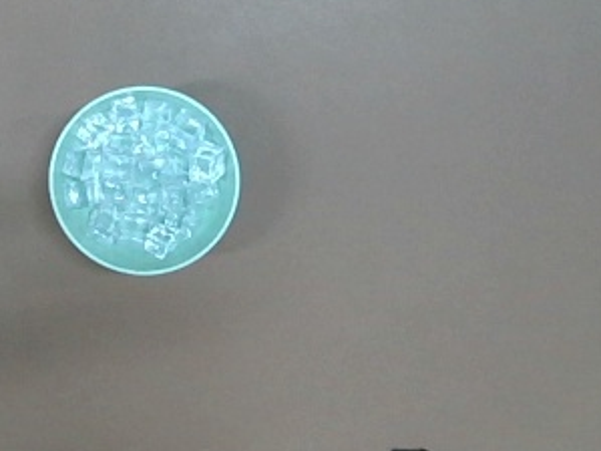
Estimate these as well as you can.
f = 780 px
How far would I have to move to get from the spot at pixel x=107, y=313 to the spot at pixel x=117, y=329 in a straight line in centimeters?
1.5 centimetres

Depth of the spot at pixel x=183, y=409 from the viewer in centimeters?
63.3 centimetres

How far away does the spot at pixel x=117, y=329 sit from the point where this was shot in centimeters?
61.1 centimetres

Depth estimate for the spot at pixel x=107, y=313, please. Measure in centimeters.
60.7 centimetres

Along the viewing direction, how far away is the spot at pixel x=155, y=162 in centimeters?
56.0 centimetres

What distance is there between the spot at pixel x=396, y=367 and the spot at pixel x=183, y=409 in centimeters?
17.7 centimetres

